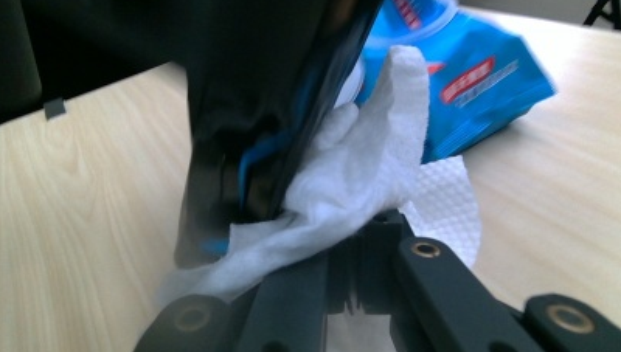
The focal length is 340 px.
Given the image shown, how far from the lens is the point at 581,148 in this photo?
235 mm

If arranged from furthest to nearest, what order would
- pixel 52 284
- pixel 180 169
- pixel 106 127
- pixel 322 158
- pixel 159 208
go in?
pixel 106 127 → pixel 180 169 → pixel 159 208 → pixel 52 284 → pixel 322 158

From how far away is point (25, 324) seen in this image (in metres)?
0.190

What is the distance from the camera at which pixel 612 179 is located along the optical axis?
210 mm

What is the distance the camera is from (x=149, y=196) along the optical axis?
0.258 meters

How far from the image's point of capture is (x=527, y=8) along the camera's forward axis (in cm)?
135.8

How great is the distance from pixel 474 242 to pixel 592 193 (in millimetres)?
141

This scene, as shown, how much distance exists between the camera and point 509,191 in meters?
0.214

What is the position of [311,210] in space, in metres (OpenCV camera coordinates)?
(0.000, 0.007, 0.074)

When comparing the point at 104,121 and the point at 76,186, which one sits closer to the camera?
the point at 76,186

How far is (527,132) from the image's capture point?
25.5 centimetres

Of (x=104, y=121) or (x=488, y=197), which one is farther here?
(x=104, y=121)

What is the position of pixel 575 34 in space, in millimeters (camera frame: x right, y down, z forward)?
(295, -158, 368)

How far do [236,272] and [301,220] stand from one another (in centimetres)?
1.7

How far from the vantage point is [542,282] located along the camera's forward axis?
0.167m

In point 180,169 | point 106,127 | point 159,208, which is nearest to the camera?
point 159,208

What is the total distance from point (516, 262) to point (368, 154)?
14.4 cm

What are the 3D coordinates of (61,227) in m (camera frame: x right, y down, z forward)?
(-0.180, 0.037, 0.245)

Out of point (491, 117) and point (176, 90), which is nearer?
point (491, 117)

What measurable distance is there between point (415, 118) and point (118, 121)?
0.353 metres

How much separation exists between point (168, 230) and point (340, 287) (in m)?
0.183

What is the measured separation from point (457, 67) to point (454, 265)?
185mm

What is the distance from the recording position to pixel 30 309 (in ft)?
0.645
